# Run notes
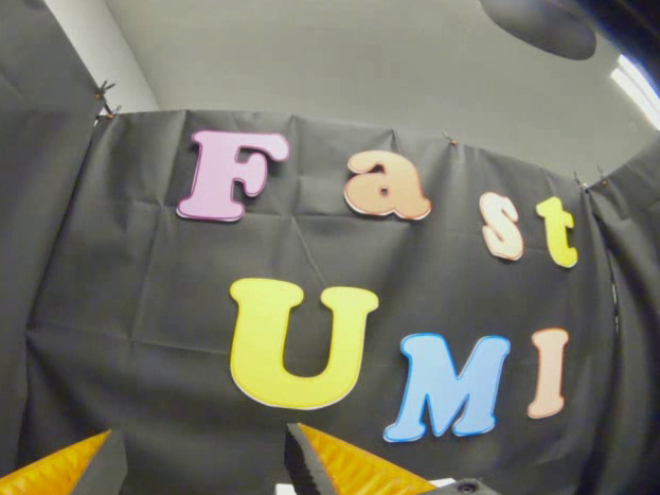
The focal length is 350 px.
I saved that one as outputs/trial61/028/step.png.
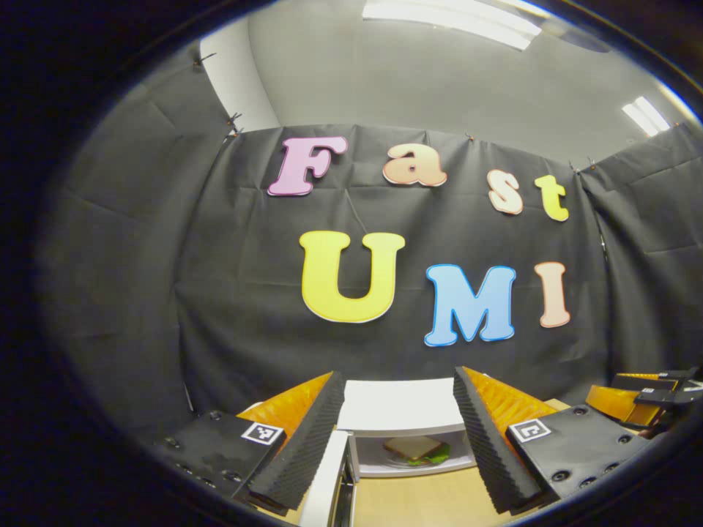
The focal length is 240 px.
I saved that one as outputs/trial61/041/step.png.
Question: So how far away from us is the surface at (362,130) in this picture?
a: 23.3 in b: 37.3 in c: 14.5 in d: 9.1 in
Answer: b: 37.3 in

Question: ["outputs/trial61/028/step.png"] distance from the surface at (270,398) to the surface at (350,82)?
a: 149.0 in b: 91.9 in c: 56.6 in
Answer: b: 91.9 in

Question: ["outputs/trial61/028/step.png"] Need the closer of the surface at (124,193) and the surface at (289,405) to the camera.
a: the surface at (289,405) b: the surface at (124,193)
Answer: a: the surface at (289,405)

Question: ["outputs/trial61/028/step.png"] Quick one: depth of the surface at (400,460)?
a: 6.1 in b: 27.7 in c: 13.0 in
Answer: b: 27.7 in

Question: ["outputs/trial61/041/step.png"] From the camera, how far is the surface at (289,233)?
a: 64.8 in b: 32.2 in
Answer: b: 32.2 in

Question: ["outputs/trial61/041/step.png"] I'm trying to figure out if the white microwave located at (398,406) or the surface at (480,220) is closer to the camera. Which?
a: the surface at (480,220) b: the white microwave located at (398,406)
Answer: b: the white microwave located at (398,406)

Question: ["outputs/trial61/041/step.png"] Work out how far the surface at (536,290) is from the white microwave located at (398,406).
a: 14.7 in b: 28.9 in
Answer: b: 28.9 in

